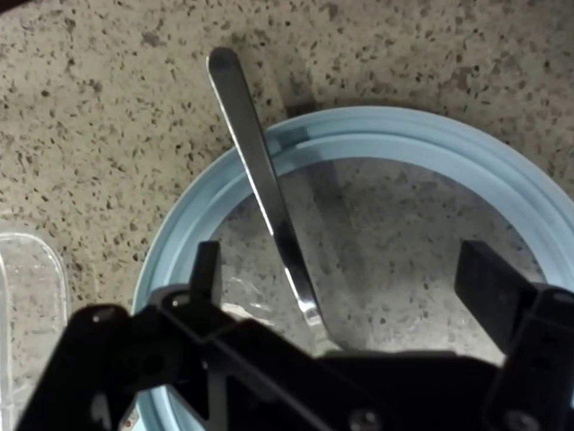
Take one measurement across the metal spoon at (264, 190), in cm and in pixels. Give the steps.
Real size ≈ 12.4 cm
Endpoints: (217, 47), (310, 327)
Size in the image = sqrt((310 - 217)^2 + (327 - 47)^2) = 295 px
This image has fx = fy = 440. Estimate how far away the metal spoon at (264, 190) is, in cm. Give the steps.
Depth = focal length * real size / size in the image = 440 * 12.4 / 295 = 18.5 cm
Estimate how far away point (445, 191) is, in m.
0.18
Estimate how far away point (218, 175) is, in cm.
18.4
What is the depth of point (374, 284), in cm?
18.6
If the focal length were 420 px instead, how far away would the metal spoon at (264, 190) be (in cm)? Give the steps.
Depth = focal length * real size / size in the image = 420 * 12.4 / 295 = 17.7 cm
